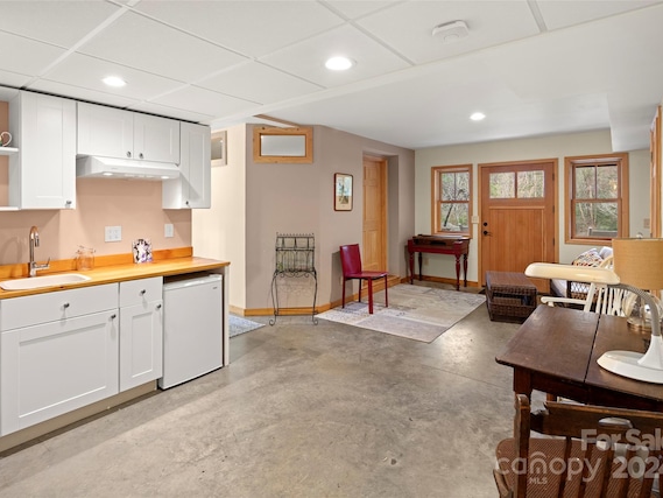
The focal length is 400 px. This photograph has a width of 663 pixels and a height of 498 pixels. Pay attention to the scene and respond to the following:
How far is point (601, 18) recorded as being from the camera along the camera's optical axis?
6.97ft

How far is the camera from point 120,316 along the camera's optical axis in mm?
2780

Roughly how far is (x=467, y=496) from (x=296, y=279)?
351 cm

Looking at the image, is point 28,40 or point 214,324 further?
point 214,324

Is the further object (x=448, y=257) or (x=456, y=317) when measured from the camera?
(x=448, y=257)

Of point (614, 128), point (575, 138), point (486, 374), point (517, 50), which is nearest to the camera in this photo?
point (517, 50)

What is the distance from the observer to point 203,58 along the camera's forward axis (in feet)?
8.31

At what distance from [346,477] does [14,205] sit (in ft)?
9.27

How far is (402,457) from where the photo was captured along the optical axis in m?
2.24

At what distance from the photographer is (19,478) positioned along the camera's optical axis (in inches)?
81.4

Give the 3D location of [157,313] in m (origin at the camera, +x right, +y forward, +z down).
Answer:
(-1.29, 2.99, 0.48)

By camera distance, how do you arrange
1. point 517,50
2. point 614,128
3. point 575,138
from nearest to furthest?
point 517,50, point 614,128, point 575,138

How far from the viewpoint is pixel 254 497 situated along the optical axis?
193cm

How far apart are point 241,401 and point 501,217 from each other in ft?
17.1

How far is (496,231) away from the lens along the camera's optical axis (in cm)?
656

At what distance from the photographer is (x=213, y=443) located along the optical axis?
2372 millimetres

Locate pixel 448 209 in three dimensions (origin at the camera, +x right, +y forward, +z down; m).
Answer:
(2.06, 7.13, -0.70)

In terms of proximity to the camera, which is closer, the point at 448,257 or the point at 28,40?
the point at 28,40

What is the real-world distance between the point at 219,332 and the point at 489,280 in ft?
11.4

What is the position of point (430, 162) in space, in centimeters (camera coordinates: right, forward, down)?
(175, 712, -152)

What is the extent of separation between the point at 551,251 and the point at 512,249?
22.0 inches

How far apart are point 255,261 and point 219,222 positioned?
0.80m

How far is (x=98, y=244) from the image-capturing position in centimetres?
333
